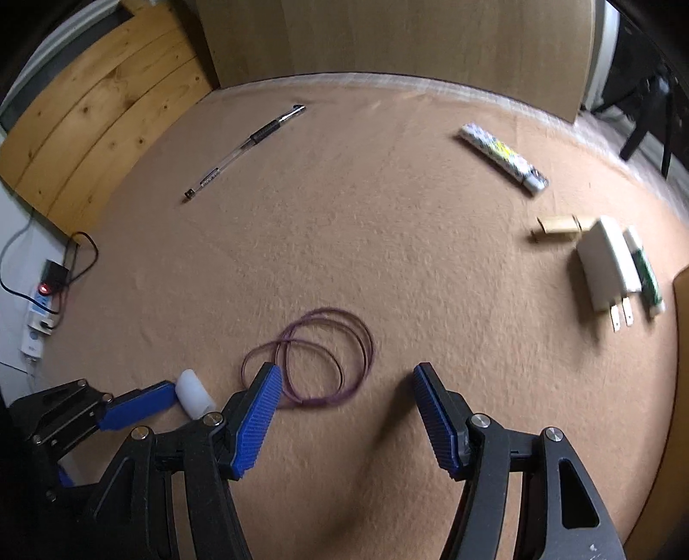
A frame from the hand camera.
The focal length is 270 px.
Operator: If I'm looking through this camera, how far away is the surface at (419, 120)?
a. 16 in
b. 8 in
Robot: b
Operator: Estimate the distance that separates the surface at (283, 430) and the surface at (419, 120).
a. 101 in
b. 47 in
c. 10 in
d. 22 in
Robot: c
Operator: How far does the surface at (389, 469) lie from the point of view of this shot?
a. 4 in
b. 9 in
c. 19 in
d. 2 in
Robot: a
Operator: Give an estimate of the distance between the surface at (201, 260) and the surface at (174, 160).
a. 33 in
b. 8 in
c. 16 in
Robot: b
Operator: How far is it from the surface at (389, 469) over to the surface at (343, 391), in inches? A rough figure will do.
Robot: 2 in.
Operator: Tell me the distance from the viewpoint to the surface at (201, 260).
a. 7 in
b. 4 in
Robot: a
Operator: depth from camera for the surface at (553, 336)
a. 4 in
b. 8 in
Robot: a
